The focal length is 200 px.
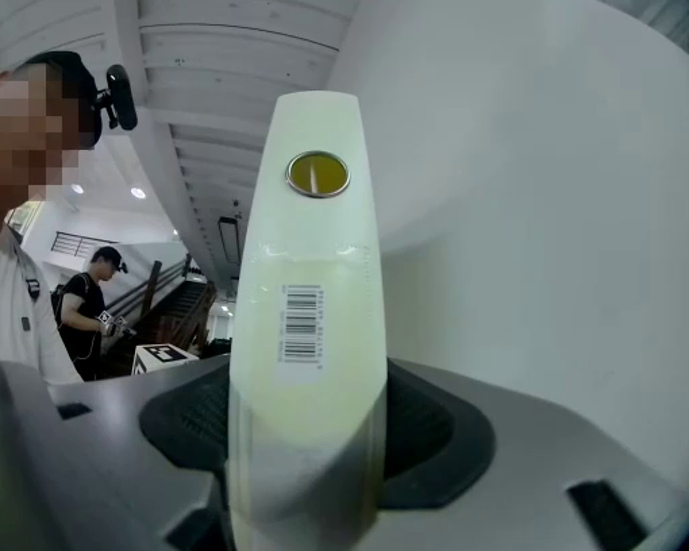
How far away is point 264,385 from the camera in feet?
0.228

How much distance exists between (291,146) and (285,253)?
0.202ft

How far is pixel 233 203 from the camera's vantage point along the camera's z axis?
2.030 meters

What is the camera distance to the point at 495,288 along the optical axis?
14.2 centimetres

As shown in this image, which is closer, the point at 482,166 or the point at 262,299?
the point at 262,299

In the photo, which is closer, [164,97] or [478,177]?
[478,177]

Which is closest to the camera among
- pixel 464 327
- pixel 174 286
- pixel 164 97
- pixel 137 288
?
pixel 464 327

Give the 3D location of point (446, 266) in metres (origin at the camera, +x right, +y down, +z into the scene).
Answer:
(0.098, -0.007, 0.188)

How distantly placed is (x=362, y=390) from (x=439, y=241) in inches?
6.75

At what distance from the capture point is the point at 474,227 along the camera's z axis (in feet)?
0.532

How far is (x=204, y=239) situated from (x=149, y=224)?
1.587m

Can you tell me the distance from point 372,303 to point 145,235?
506.1 centimetres

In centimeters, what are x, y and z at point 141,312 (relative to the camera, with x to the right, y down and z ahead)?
(-378.9, 80.7, 273.4)

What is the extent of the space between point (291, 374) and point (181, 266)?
20.926ft

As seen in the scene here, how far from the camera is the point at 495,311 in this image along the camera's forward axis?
139 mm

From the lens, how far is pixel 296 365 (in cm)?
7.3

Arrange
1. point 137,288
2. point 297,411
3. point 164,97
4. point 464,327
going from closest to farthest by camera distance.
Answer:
point 297,411
point 464,327
point 164,97
point 137,288

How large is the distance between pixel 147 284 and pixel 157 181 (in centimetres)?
303.8

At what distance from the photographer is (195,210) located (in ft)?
6.788

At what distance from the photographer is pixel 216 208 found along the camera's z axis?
2091 millimetres

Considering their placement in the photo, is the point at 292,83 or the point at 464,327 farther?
the point at 292,83

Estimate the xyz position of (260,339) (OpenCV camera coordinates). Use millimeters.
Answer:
(-32, 25, 73)

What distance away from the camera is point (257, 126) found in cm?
105.2
